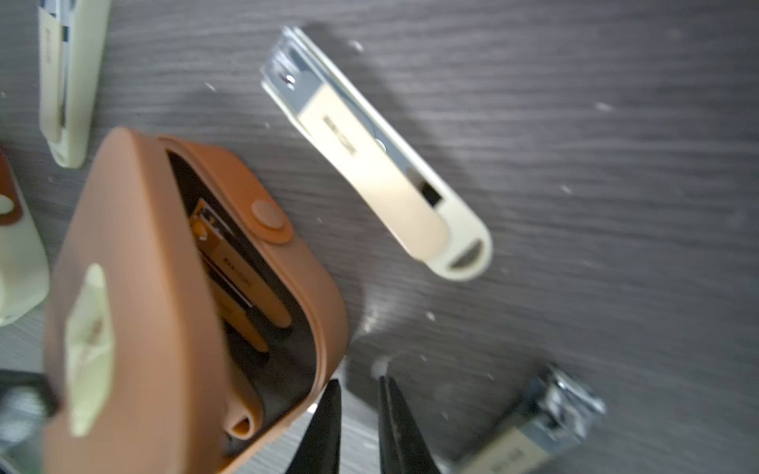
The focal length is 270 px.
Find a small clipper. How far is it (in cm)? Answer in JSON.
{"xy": [441, 232], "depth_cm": 7.1}
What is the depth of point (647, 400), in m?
0.070
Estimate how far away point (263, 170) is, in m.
0.100
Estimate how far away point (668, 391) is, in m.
0.068
